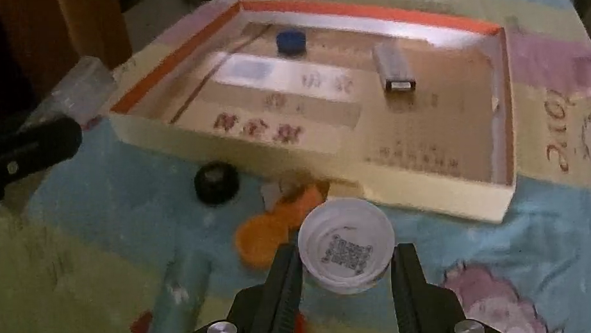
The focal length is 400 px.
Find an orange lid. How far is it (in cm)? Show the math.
Pixel: (266, 230)
Opposite edges: (243, 261), (276, 214)
Apparent size = sqrt((276 - 243)**2 + (261 - 214)**2) = 57 px
Actual size ~ 3.2 cm
Depth = focal length * actual size / apparent size = 400 * 3.2 / 57 = 22.5 cm
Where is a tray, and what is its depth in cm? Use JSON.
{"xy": [306, 155], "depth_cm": 23.2}
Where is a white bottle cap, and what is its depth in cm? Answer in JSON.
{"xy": [347, 246], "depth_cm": 12.0}
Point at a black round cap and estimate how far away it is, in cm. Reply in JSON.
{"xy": [215, 183], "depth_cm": 24.5}
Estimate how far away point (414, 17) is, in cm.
38.5
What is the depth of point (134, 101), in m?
0.300
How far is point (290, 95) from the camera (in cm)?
32.4
